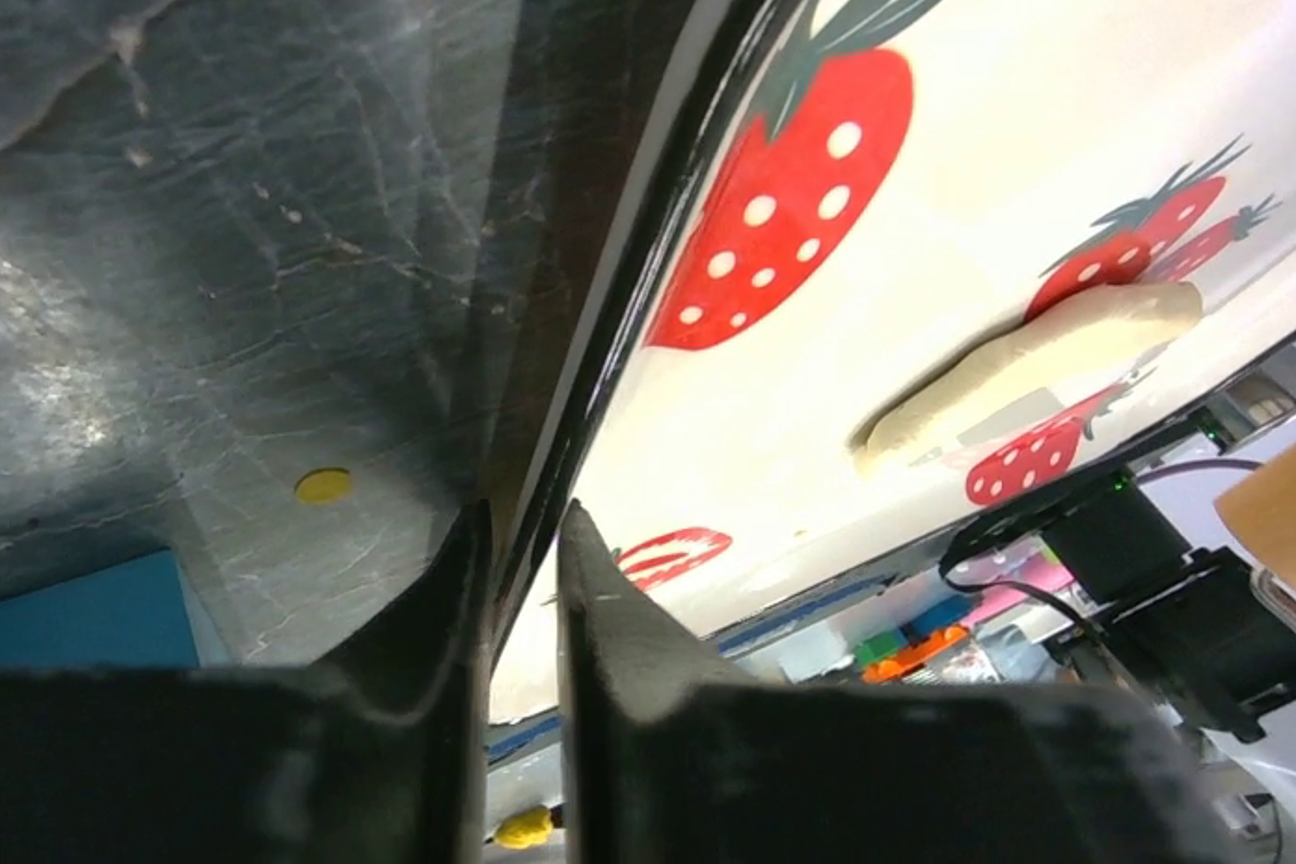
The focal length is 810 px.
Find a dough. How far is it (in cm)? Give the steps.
Pixel: (1108, 323)
Edges: (866, 436), (1193, 286)
Span in the image = √((1193 − 866)² + (436 − 286)²) = 360 px
Physical span ≈ 8.8 cm
Depth = focal length × physical span ÷ span in the image = 810 × 8.8 ÷ 360 = 19.8 cm
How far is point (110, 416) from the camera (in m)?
0.089
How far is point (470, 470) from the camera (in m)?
0.137
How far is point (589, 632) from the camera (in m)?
0.089
